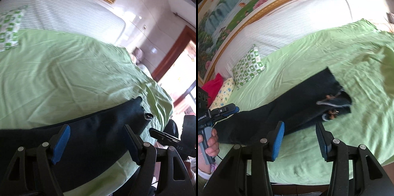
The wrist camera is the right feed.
Query: Estimate depth: the patterned pillow seen at <248, 66>. I need it in inches.
Result: 24.3 in
Query: Estimate depth: the striped headboard seen at <285, 27>. I need it in inches.
Result: 20.6 in
Query: Estimate depth: point <327, 158>. I need it in inches.
Result: 2.5 in
